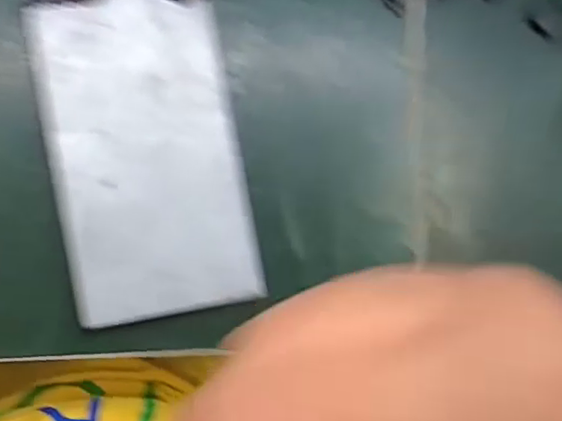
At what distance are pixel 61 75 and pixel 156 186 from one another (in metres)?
0.063

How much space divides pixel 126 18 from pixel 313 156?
107 millimetres

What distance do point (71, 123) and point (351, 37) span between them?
13.9cm

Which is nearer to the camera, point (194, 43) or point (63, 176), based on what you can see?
point (63, 176)

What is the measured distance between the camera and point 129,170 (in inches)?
9.47

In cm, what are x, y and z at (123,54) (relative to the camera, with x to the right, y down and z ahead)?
(-7.0, -6.9, 24.1)

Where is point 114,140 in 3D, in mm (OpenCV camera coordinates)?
(-74, -31, 239)

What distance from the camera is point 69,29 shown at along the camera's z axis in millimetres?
232

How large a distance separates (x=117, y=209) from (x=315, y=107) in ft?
0.349

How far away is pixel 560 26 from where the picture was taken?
0.316 m

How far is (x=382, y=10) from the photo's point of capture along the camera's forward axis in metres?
0.290

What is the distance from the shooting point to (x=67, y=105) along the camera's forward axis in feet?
0.758

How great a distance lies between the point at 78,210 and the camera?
23.2 cm

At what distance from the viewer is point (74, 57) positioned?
232mm

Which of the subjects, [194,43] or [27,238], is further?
[194,43]

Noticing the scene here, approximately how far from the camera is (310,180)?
0.911ft

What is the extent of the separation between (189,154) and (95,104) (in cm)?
4.7

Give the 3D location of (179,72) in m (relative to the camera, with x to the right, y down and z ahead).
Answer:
(-0.046, -0.062, 0.250)

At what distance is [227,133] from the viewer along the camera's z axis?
256mm
